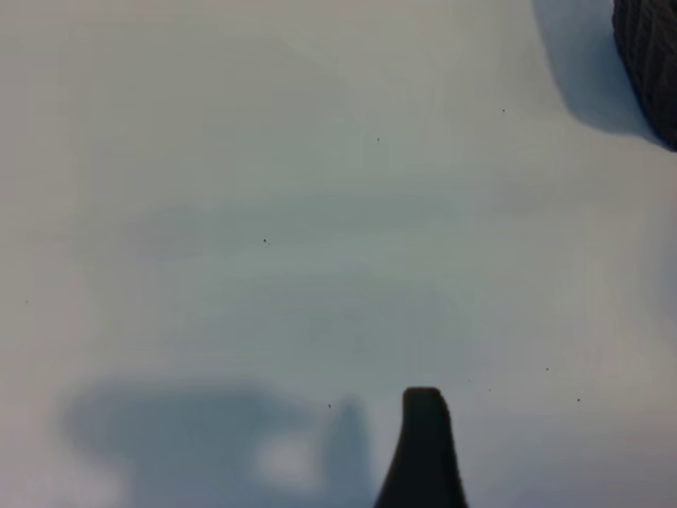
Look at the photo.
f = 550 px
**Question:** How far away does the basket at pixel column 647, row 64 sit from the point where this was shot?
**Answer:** Somewhere near 0.323 meters.

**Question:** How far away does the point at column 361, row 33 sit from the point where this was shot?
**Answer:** Somewhere near 0.392 meters.

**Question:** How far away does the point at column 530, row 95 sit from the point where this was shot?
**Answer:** Somewhere near 0.361 meters.

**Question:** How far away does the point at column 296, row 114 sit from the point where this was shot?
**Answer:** Somewhere near 0.357 meters.

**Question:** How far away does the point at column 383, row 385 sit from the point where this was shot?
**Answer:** Somewhere near 0.272 meters.

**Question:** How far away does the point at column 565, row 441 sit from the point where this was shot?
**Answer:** Somewhere near 0.259 meters.

